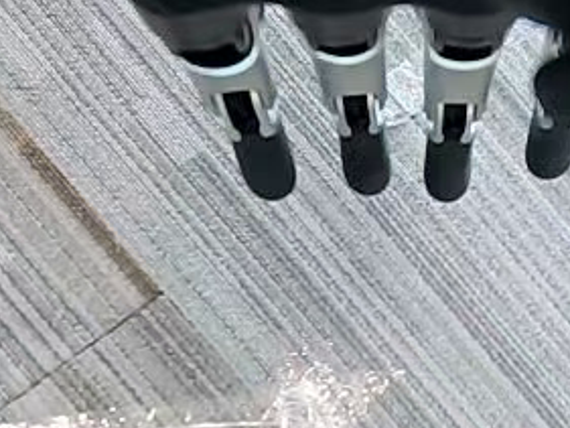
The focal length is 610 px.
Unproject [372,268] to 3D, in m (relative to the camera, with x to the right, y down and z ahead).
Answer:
(0.084, 0.053, 0.584)

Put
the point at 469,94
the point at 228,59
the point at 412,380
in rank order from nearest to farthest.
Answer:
the point at 228,59, the point at 469,94, the point at 412,380

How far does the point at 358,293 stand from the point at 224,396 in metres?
0.15

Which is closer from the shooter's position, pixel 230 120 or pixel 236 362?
pixel 230 120

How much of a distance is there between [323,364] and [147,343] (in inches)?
6.32

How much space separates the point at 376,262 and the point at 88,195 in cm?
27.5

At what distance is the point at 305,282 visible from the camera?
23.13 inches

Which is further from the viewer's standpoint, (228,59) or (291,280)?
(291,280)

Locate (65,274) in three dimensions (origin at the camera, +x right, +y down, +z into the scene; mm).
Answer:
(-194, 57, 614)

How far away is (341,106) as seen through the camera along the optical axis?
0.17 meters

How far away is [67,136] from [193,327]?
21.5 cm

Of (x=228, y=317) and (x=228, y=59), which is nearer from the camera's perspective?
(x=228, y=59)

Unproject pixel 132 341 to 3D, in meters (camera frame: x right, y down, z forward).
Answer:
(-0.134, 0.117, 0.595)

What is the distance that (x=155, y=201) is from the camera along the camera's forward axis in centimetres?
61.7

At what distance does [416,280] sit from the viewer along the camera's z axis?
0.58 m

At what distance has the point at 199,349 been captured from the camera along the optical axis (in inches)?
23.08

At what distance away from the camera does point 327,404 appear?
0.56 meters

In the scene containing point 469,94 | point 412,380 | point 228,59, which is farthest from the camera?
point 412,380

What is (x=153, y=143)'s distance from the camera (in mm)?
627

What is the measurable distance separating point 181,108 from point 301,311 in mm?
227

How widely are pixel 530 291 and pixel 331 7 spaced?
0.54m

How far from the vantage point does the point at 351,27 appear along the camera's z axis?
135mm

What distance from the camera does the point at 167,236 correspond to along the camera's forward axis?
61.0 centimetres
